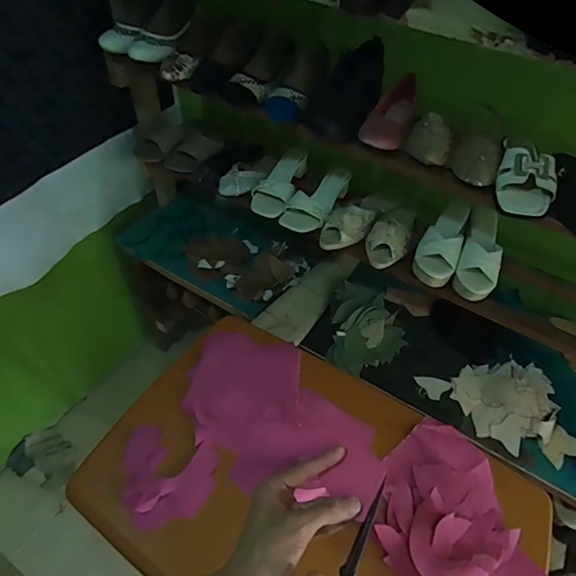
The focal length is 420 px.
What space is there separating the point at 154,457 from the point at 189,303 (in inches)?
25.94

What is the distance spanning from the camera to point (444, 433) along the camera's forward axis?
80.2 centimetres

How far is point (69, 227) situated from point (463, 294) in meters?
0.968

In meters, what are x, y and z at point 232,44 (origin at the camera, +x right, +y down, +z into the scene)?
(-0.107, -0.472, 0.821)

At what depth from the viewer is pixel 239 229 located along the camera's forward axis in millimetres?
1239

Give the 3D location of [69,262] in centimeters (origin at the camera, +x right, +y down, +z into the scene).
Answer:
(-58.2, -6.9, 112.7)

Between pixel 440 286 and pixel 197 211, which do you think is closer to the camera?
pixel 440 286

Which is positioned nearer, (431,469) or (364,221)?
(431,469)

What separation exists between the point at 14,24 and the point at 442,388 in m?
1.158

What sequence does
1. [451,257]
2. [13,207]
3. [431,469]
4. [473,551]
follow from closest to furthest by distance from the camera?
[473,551] < [431,469] < [451,257] < [13,207]

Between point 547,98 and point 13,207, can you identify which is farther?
point 13,207

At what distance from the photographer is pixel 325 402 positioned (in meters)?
0.845

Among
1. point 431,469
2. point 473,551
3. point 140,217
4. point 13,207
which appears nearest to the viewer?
point 473,551

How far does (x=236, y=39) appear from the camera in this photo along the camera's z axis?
82.2 centimetres

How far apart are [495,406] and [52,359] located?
3.995 ft

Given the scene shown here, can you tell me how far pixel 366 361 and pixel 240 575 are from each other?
68.4 centimetres

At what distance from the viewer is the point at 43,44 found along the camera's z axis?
0.874 metres

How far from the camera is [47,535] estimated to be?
1277 millimetres

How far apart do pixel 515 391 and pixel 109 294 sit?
112.4 cm

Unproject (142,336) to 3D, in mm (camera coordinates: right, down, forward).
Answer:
(-527, 177, 1538)

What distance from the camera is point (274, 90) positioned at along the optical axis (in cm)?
78.2

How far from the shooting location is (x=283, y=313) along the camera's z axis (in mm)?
1024

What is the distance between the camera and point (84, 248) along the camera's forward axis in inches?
45.58
